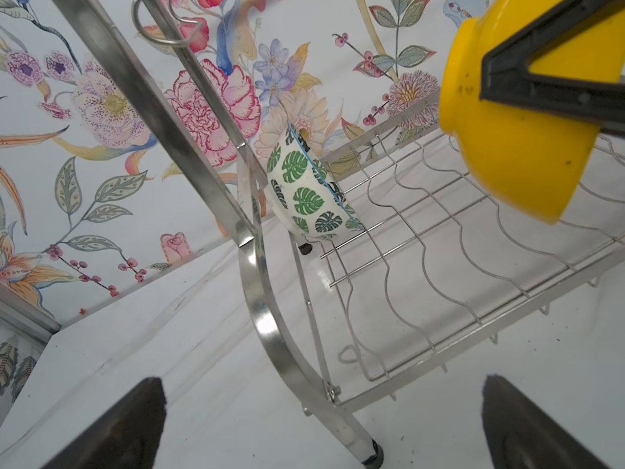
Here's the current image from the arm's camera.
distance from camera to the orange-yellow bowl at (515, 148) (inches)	4.8
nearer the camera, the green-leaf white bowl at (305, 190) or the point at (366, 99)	green-leaf white bowl at (305, 190)
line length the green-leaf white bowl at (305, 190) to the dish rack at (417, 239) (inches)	6.1
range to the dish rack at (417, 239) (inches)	13.9
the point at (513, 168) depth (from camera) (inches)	5.0
